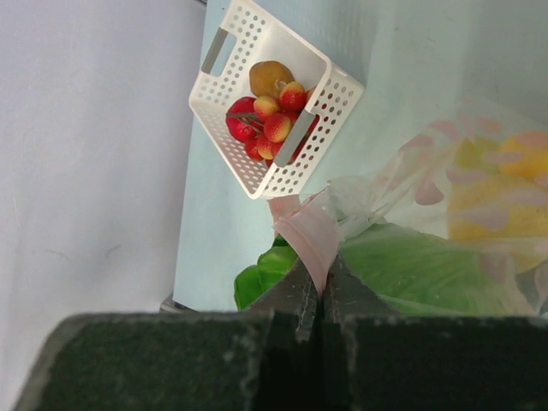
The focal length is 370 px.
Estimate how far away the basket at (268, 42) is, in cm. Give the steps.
Real size ≈ 22.9 cm
Opposite edges: (224, 158), (304, 39)
Apparent size = √((304 - 224)² + (158 - 39)²) = 143 px
Distance from the camera = focal length · real size / apparent size = 370 · 22.9 / 143 = 59.3 cm
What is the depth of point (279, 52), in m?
0.628
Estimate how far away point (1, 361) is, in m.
0.636
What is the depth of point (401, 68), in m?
0.457
